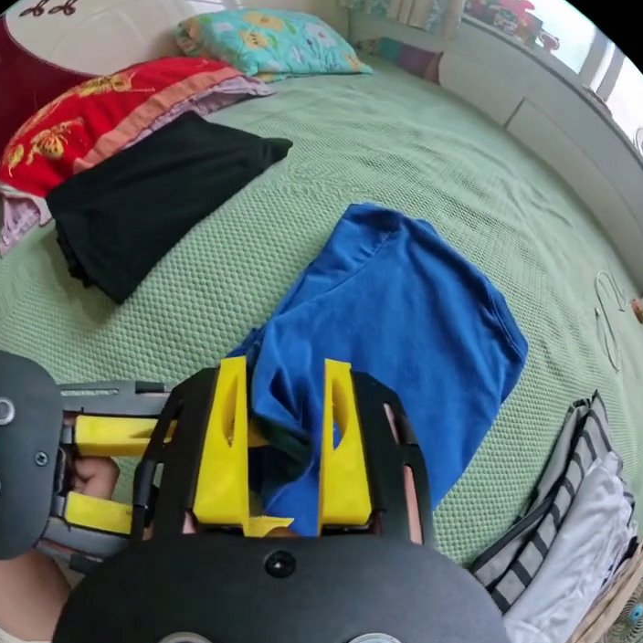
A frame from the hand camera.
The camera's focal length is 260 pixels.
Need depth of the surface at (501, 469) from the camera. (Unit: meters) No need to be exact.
0.19 m.
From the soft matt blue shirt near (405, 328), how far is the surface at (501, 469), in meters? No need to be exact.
0.17 m.
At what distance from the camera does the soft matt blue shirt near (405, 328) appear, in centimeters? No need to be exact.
21 cm.
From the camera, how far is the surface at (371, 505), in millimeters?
56 mm.
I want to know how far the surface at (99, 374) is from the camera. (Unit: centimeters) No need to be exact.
17 cm.
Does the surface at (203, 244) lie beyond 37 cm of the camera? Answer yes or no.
No.
